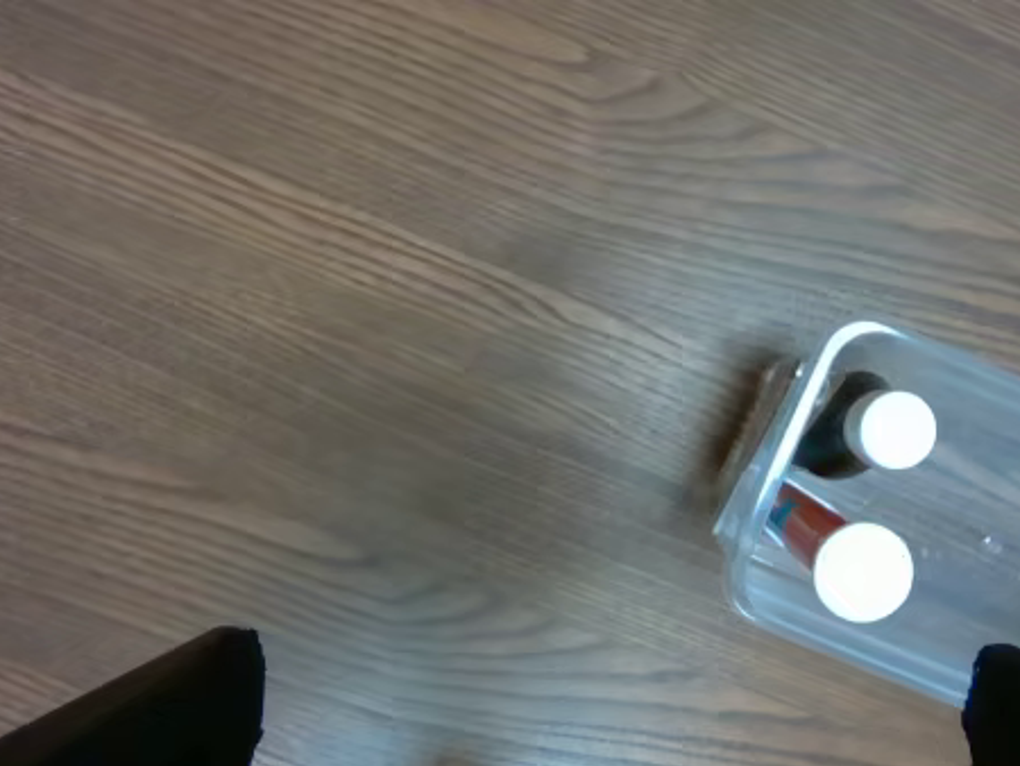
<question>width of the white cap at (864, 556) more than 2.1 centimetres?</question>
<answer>yes</answer>
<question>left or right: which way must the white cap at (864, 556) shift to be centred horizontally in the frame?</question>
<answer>left</answer>
